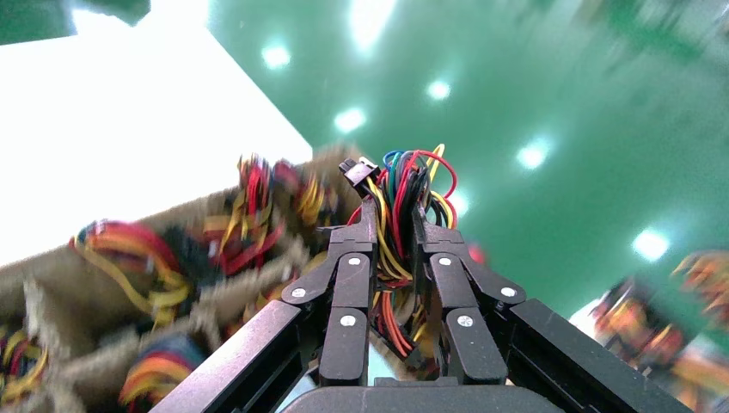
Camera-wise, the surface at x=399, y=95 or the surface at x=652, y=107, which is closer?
the surface at x=399, y=95

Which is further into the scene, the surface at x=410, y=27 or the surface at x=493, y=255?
the surface at x=410, y=27

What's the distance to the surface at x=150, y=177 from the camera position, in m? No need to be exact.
0.7 meters

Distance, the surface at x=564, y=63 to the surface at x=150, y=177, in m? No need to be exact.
3.1 meters

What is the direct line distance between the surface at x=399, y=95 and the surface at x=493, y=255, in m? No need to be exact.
1.1 meters

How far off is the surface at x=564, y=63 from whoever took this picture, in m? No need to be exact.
2.8 meters

